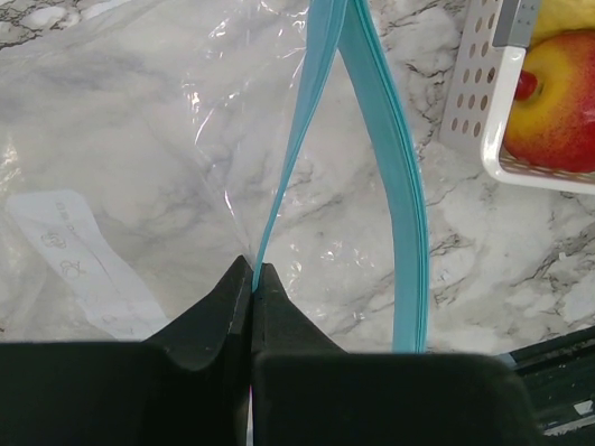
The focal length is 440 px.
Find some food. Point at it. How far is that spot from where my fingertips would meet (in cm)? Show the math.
Where the fingertips would meet: at (253, 273), depth ≈ 14.9 cm
Food: at (568, 114), depth ≈ 21.2 cm
Forward = object depth − fingertip depth = 21.2 − 14.9 = 6.3 cm
Right of the fingertips ≈ 15.1 cm
Down from the fingertips ≈ -6.9 cm
Straight-line distance = √(forward² + right² + down²) = √(6.3² + 15.1² + (-6.9)²) = 17.8 cm
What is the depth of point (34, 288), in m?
0.31
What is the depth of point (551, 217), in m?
0.33
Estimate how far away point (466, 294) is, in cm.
33.9
